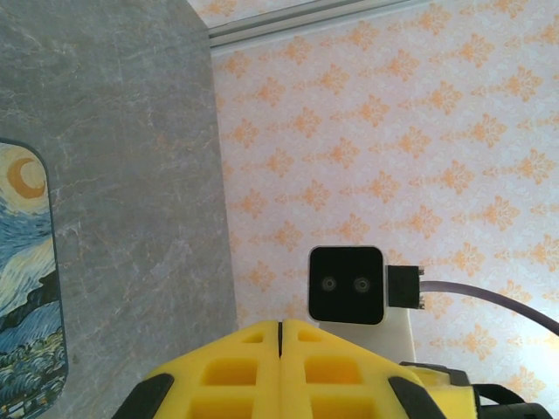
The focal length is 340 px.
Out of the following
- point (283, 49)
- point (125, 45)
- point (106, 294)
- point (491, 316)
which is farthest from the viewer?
point (283, 49)

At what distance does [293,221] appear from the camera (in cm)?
65.4

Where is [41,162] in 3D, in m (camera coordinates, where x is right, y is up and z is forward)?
(-0.118, 0.024, 0.173)

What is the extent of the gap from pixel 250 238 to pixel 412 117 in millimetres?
372

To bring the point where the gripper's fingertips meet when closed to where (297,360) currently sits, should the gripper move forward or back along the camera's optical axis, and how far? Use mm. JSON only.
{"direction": "back", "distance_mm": 25}

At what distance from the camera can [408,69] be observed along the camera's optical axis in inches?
24.12

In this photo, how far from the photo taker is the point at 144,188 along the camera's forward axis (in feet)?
1.26

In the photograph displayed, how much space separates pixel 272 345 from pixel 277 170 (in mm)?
597

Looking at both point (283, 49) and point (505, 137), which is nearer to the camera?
point (505, 137)

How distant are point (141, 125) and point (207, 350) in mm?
373

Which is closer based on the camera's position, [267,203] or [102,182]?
[102,182]

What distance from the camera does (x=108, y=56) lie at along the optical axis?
349 millimetres

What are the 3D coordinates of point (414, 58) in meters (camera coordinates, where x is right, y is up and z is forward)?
(0.249, 0.273, 0.611)

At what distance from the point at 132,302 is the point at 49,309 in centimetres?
18.2

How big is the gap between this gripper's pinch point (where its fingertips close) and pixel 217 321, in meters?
0.46

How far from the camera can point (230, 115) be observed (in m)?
0.69

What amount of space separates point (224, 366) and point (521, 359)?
0.68 metres

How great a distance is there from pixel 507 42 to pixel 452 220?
1.031 feet

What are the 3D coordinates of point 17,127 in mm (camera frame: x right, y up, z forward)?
(-183, 59, 242)

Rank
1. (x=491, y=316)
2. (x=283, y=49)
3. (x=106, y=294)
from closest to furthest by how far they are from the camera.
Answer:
(x=106, y=294) → (x=491, y=316) → (x=283, y=49)

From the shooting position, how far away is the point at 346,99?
0.64 meters

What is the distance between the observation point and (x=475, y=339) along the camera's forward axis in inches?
22.85

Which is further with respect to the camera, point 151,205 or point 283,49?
point 283,49

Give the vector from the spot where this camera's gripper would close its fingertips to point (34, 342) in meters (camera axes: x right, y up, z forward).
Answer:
(-0.113, -0.027, 0.065)

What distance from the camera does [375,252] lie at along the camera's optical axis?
0.612 ft

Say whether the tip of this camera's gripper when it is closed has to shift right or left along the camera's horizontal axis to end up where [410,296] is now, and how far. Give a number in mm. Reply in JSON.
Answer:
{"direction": "right", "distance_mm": 70}

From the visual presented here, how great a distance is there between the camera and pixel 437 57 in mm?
602
